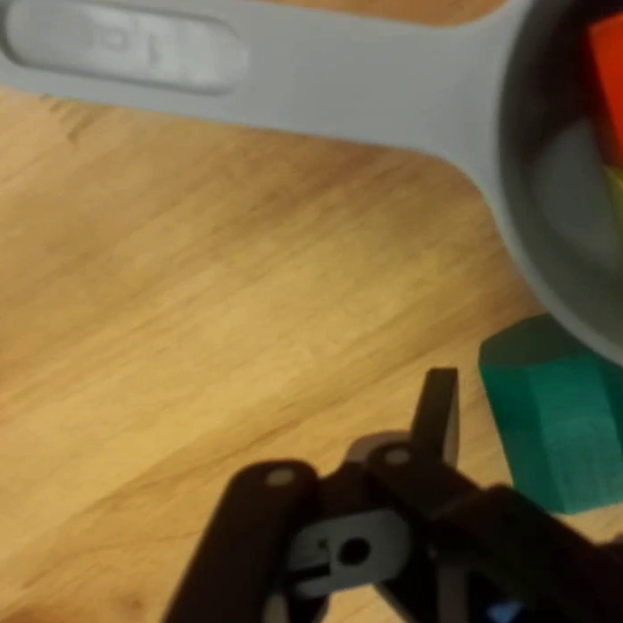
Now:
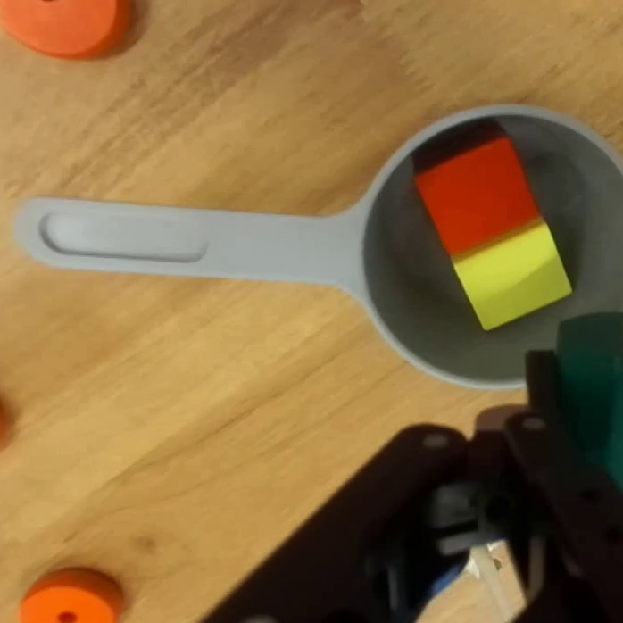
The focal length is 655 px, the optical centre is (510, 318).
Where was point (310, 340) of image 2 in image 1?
[392, 323]
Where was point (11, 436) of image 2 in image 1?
out of view
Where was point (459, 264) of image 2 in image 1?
out of view
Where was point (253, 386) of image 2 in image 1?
[306, 383]
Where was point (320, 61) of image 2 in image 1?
out of view
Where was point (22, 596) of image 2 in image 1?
out of view
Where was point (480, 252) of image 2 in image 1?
out of view
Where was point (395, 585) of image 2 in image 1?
on the gripper
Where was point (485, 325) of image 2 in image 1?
out of view
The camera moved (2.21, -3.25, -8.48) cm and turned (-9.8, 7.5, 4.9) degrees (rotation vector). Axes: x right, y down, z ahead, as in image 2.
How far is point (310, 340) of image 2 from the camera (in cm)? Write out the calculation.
Same point in image 1: (392, 323)
Lens distortion: small
Corrected for the turn = (392, 323) rotated by (9.8, -7.5, -4.9) degrees = (295, 223)
Shift in y = 223 - 340 = -117 px
Pixels from centre = 223 - 318 = -95 px
Depth = (focal length * move down - pixels from centre * move ahead) / shift = (655 * (-3.25) - (-95) * (-8.48)) / (-117) = (-2128.75 - 805.6) / (-117) = -2934.35 / (-117) = 25.1 cm
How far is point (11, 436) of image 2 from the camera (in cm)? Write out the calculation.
Same point in image 1: out of view, so can't triangulate
Depth by eye: about 24.6 cm
